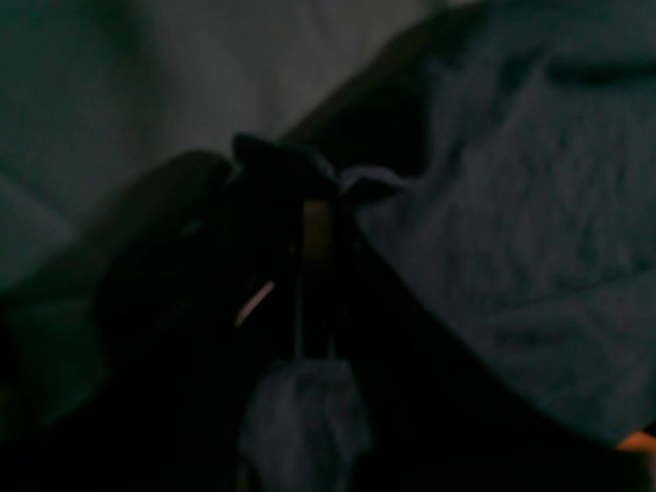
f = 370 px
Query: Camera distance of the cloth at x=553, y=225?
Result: 211 mm.
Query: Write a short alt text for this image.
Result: Dim close-up of rumpled dark fabric
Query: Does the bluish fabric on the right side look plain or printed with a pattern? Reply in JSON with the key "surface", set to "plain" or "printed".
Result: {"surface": "plain"}
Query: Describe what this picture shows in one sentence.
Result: A dark, blurry close-up shows rumpled bluish-grey fabric beside a smoother grey-green surface, with deep shadows in the middle and a small spot of orange near the bottom right corner.
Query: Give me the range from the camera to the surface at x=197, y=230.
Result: 131 mm.
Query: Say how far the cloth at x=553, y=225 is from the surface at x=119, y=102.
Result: 217 mm.
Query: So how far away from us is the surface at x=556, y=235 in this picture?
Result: 213 mm.
